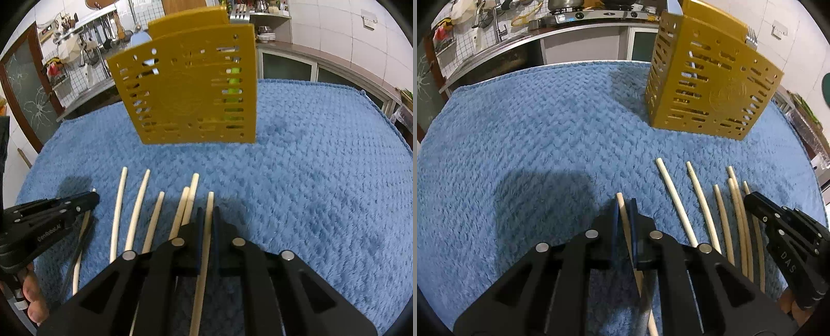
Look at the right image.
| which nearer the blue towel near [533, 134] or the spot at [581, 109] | The blue towel near [533, 134] |
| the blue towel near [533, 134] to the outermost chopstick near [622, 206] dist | 13 cm |
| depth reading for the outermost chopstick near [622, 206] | 13 cm |
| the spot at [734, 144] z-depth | 19 cm |
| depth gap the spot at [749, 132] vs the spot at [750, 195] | 8 cm |
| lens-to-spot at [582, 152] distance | 15 cm |
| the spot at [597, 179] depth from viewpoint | 14 cm |
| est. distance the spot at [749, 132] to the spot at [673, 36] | 22 cm |
